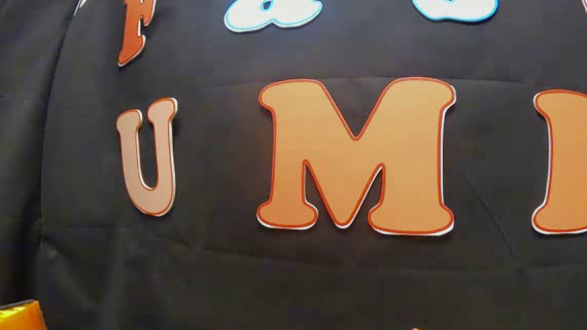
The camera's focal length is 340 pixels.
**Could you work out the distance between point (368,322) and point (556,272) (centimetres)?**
38.4

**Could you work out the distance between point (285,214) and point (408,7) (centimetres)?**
50.9

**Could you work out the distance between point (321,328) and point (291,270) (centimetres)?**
14.8

